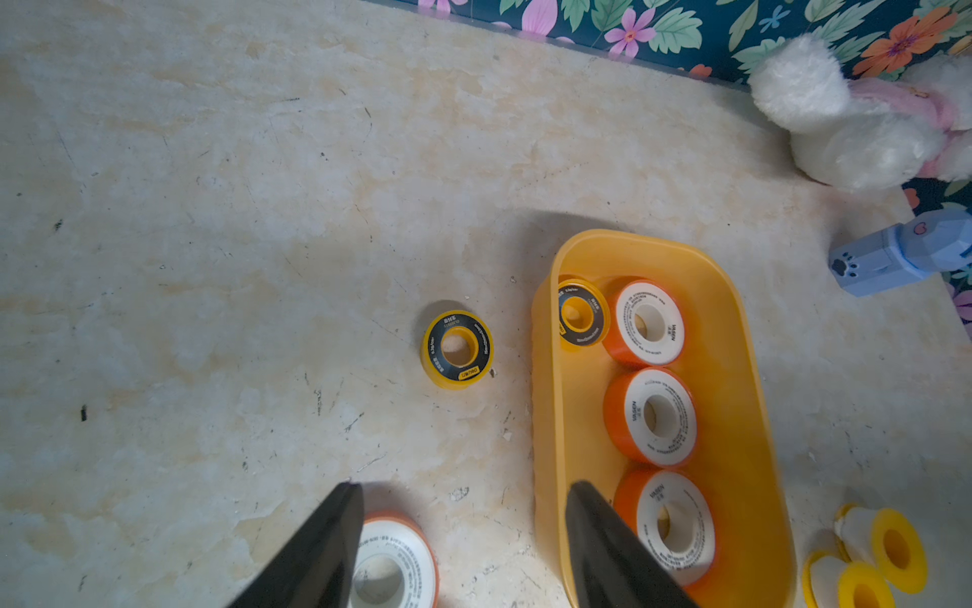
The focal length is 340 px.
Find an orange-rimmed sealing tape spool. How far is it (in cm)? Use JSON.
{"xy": [646, 334], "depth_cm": 29.8}
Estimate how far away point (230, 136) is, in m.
0.283
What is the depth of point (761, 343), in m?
0.345
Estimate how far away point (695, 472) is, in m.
0.271
